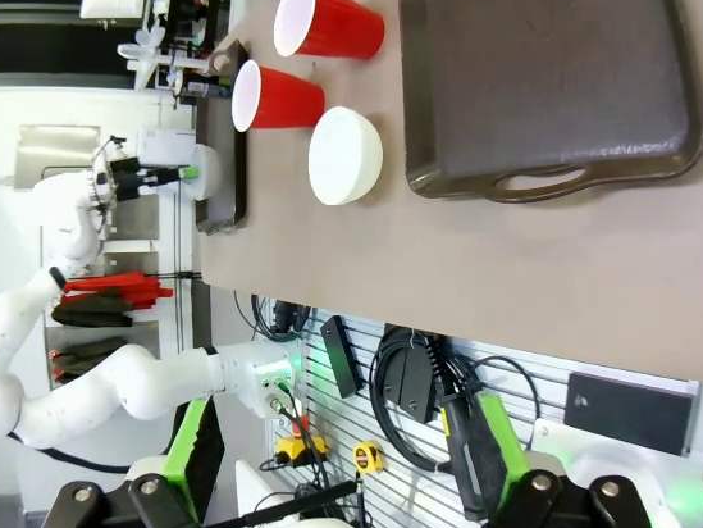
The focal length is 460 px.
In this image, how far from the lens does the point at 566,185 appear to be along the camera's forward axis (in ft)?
0.991

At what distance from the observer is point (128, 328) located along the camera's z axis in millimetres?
3826

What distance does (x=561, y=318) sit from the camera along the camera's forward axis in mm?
342

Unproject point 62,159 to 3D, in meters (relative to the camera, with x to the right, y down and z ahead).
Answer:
(-2.493, -0.924, 3.408)

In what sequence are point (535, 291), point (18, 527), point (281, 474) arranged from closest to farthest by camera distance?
point (535, 291) < point (281, 474) < point (18, 527)

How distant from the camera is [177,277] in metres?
4.031

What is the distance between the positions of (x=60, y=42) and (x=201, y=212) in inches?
144.32

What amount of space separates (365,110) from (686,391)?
0.474 meters

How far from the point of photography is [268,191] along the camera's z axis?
2.567 ft

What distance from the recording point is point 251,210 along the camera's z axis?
0.841m

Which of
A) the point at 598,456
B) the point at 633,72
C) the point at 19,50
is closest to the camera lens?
the point at 633,72

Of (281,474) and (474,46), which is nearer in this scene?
(474,46)

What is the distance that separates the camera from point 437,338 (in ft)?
2.099

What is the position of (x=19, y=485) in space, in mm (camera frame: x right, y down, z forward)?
(-3155, 2102, 3256)

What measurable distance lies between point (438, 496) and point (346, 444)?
256mm

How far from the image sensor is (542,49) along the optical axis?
33.2cm

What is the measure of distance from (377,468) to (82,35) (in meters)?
4.352

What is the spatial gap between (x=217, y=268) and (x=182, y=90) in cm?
40.0

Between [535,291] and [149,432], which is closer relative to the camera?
[535,291]

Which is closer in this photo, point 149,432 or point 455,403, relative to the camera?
point 455,403

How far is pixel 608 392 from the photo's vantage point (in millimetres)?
424

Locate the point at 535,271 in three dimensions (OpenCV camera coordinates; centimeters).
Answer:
(15.2, 0.5, 36.3)

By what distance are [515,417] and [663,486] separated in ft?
0.717
